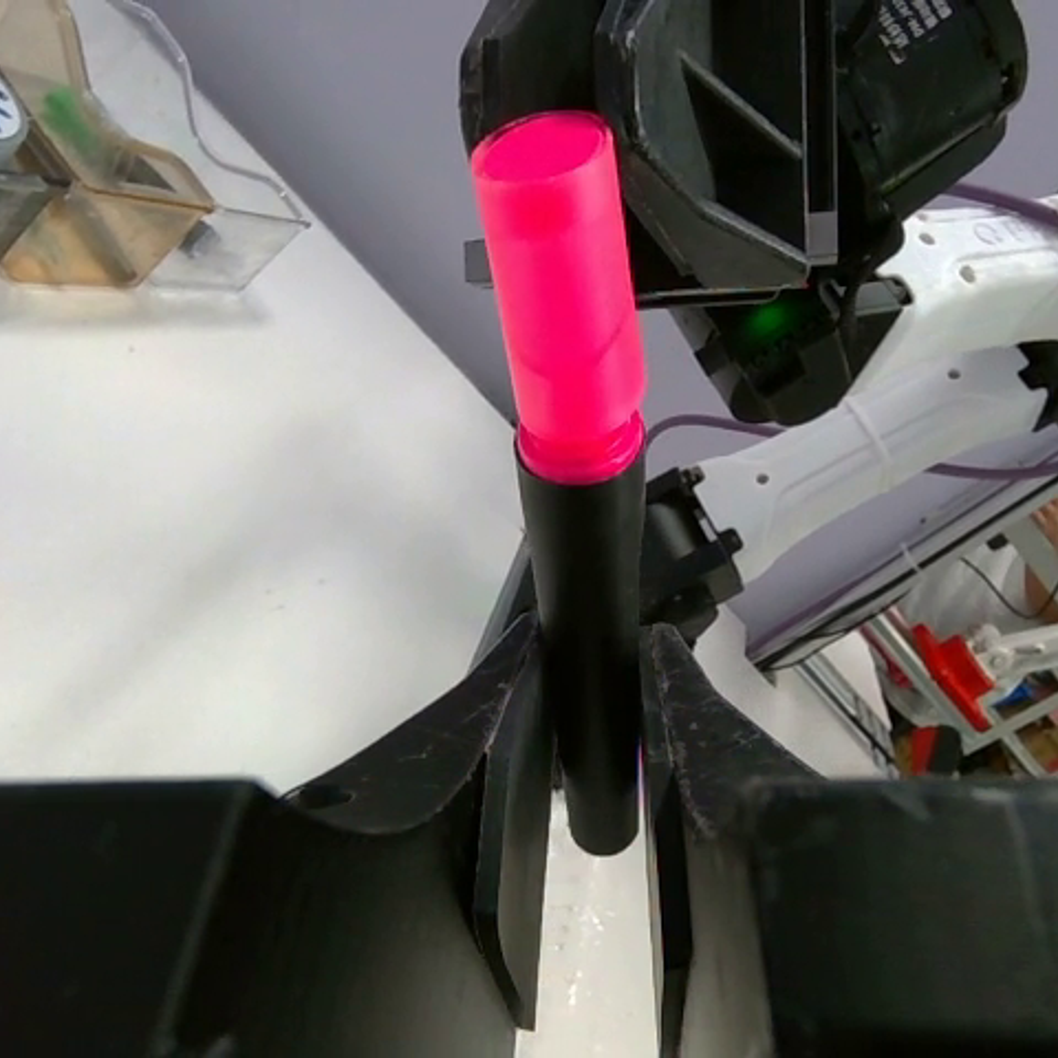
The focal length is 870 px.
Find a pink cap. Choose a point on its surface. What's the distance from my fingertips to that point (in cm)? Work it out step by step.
Where the fingertips would meet: at (598, 635), depth ≈ 14.9 cm
Pink cap: at (545, 170), depth ≈ 8.4 cm
Ahead = object depth - fingertip depth = 8.4 - 14.9 = -6.5 cm
Right of the fingertips ≈ -0.3 cm
Down from the fingertips ≈ -5.3 cm
Straight-line distance = √(ahead² + right² + down²) = √((-6.5)² + (-0.3)² + (-5.3)²) = 8.4 cm
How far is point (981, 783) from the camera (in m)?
0.035
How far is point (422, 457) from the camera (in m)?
0.592
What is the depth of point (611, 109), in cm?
10.9
